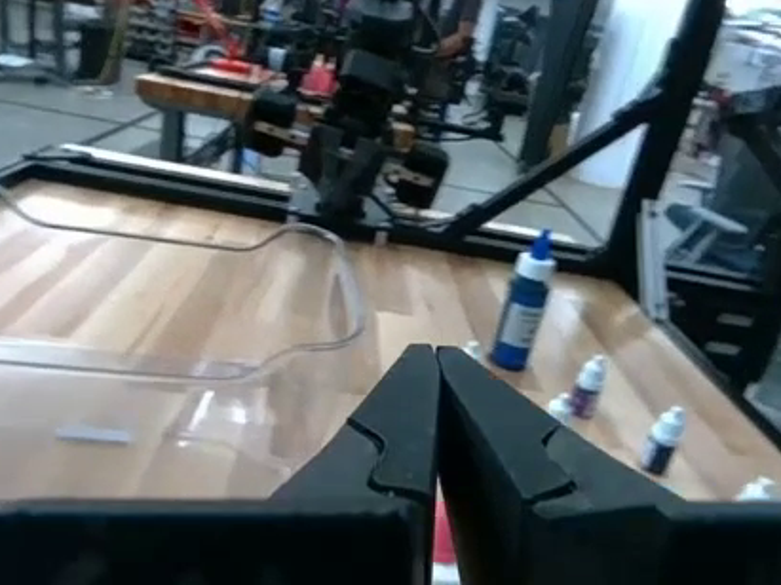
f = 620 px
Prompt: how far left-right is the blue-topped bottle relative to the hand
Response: right 0.09 m

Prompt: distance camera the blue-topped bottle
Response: 0.47 m

